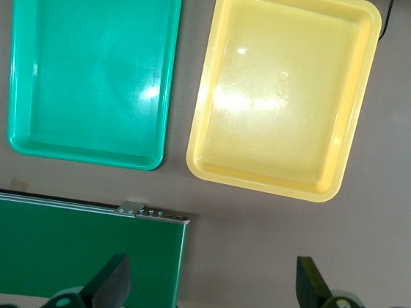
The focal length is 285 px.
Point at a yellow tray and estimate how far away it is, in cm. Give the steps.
Pixel: (280, 100)
Endpoints: (203, 72), (361, 104)
Span in pixels = sqrt((361 - 203)^2 + (104 - 72)^2) = 161 px
Real span: about 26.2 cm
Depth = focal length * real span / span in pixels = 285 * 26.2 / 161 = 46.4 cm
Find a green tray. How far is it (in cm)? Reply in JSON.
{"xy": [89, 69], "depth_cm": 47.1}
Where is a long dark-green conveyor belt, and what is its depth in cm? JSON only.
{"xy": [72, 254], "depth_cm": 43.6}
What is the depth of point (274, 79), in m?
0.48
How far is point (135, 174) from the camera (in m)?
0.49
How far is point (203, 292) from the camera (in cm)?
52.6
